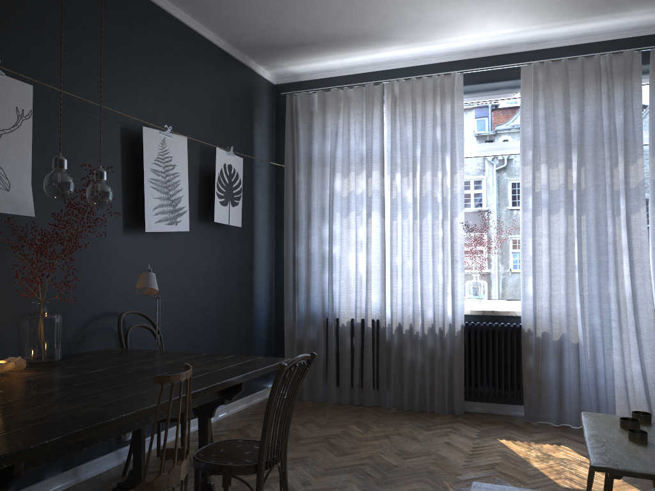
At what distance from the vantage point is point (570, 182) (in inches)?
168

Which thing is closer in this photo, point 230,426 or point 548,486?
point 548,486

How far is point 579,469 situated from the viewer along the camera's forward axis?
3303 millimetres

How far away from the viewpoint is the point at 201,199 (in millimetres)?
4274

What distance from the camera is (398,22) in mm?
4205

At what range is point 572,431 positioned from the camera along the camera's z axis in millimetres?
4097

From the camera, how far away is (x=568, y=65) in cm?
432

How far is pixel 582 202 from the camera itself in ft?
13.9

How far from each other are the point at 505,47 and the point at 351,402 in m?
3.24

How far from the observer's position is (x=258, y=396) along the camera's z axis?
16.5 ft

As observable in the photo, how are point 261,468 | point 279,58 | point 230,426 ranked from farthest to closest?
point 279,58 → point 230,426 → point 261,468

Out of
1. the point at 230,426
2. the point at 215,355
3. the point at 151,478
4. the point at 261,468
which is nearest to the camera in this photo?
the point at 261,468

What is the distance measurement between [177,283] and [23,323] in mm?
1483

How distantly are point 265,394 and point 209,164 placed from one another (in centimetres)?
214

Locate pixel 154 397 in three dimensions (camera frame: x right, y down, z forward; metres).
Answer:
(-0.59, 0.49, 1.92)

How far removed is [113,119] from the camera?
3.42 meters

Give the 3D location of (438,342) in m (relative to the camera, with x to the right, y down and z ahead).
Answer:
(0.90, 0.72, 4.60)

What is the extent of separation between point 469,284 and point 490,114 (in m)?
1.50

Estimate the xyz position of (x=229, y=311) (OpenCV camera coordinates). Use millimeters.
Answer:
(-799, 463, 4643)

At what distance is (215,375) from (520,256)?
9.59ft

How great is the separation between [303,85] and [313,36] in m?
0.89

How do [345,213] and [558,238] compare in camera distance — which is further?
[345,213]
